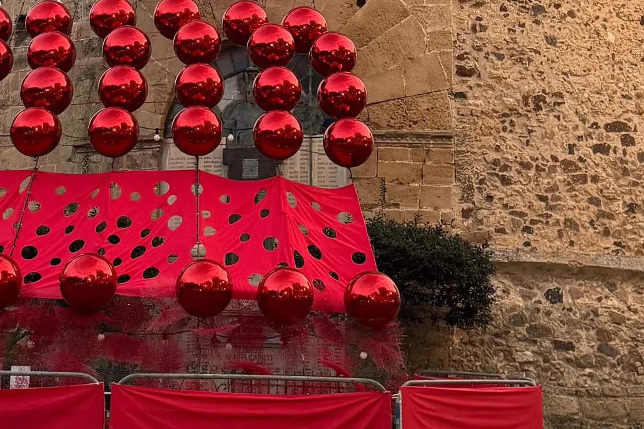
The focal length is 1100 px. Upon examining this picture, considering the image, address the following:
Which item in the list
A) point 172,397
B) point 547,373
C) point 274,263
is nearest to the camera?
point 172,397

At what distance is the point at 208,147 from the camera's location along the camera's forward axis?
8202 mm

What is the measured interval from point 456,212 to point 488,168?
0.62 metres

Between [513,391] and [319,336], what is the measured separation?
1376 millimetres

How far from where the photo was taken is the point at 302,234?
837 cm

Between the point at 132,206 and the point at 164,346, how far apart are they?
1271 millimetres

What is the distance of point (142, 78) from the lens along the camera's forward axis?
849 cm

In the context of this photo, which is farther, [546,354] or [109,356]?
[546,354]

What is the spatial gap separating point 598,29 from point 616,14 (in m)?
0.30

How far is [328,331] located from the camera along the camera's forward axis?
7.96 m

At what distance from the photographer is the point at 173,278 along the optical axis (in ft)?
25.7

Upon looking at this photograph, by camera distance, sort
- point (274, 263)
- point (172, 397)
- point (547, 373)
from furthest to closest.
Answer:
point (547, 373)
point (274, 263)
point (172, 397)

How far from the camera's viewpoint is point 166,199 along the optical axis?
332 inches

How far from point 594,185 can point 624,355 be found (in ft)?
5.87

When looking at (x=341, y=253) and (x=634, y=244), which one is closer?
(x=341, y=253)

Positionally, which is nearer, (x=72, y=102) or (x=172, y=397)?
(x=172, y=397)

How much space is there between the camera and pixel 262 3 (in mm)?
11522

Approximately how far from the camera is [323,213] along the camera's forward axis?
869 centimetres

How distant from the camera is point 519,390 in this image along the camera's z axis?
7732 mm

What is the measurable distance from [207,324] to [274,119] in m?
1.63

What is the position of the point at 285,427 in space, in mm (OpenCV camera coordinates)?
(-224, 1291, 6757)

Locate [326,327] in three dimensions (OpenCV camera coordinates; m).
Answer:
(0.03, 0.81, 7.98)

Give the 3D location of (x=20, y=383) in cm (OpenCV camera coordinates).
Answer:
(-269, 151, 974)
